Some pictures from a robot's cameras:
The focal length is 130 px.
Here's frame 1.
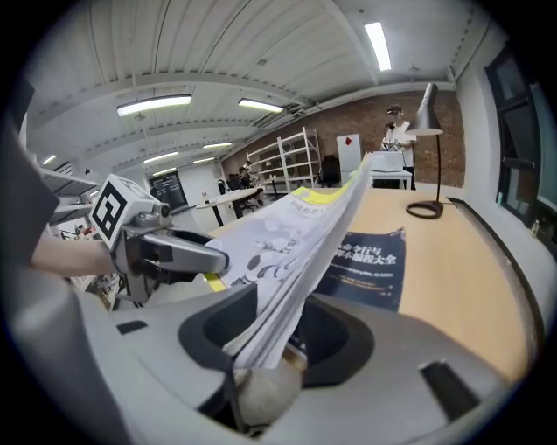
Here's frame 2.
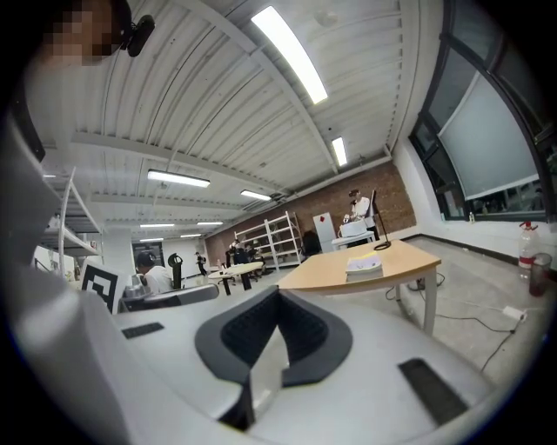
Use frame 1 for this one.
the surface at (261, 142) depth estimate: 5.30 metres.
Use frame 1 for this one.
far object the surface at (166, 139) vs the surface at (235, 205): The surface at (166, 139).
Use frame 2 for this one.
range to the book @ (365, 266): 0.59 metres.
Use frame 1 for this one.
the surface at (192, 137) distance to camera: 3.74 metres.
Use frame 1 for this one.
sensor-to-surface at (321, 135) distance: 3.47 metres.
